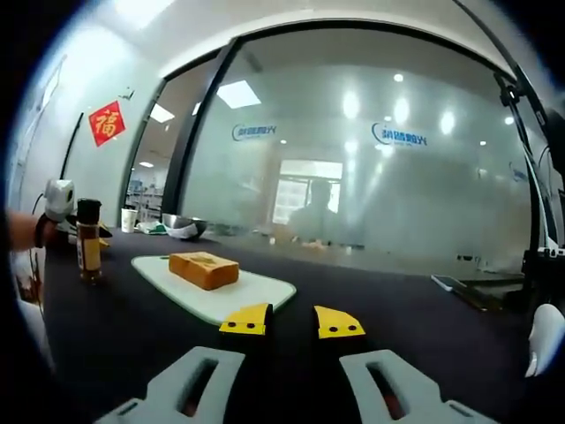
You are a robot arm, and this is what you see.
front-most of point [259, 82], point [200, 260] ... point [200, 260]
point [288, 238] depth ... 0.73 meters
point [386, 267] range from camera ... 0.61 meters
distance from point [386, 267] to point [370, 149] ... 0.46 meters
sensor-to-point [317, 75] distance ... 0.74 meters
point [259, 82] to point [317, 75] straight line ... 0.32 meters
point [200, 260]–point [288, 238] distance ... 0.46 meters
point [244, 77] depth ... 0.87 meters
